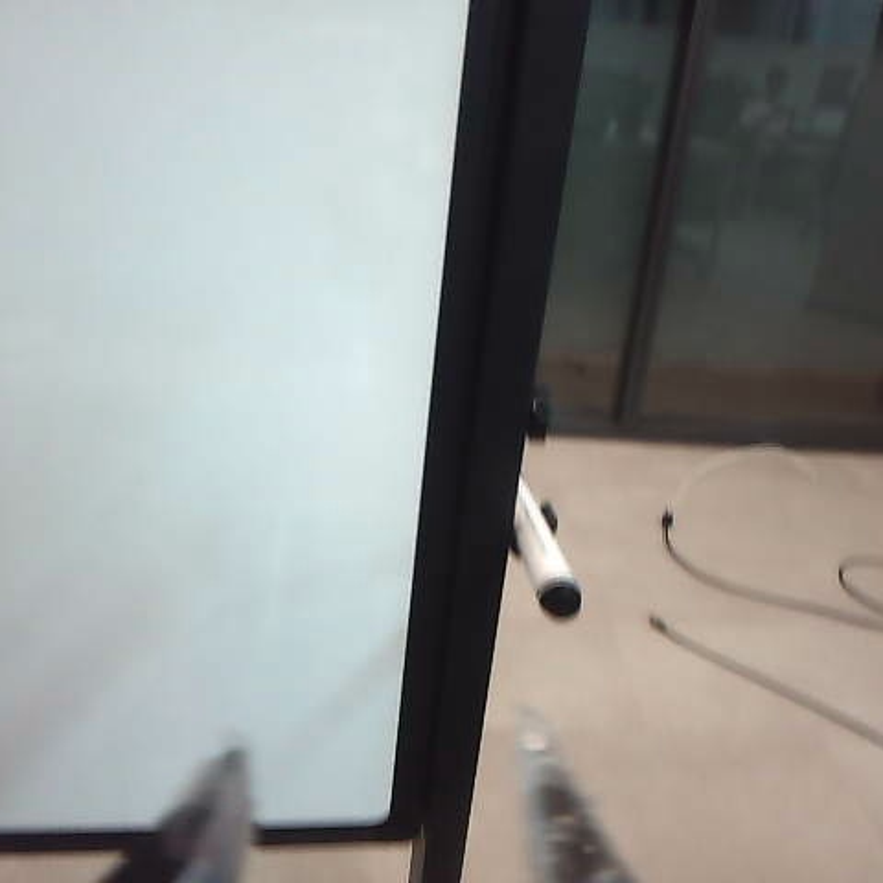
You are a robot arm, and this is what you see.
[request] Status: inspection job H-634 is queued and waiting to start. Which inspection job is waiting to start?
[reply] Job H-634.
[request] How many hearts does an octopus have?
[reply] An octopus has three hearts.
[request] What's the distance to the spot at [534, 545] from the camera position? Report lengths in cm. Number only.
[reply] 31.3
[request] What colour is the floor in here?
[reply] The floor is beige.
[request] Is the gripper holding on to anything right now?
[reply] No, the gripper's jaws are open with nothing held between them.
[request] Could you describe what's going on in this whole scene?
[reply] A large white panel with a black frame fills the left side, with a white bar with a black end sticking out from behind it. On the right, some cables lie on a beige floor in front of dark-framed glass panels. The two blurry jaw tips of a gripper poke in from the bottom.
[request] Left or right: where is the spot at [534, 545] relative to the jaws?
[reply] right
